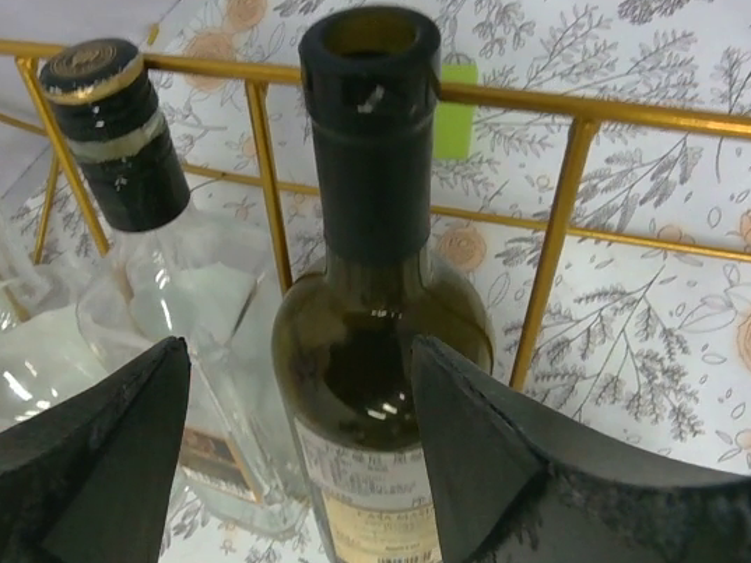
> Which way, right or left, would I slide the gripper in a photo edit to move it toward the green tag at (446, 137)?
Right
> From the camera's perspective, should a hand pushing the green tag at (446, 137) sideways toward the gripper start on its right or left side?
Right
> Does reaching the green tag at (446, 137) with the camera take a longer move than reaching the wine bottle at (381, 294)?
Yes
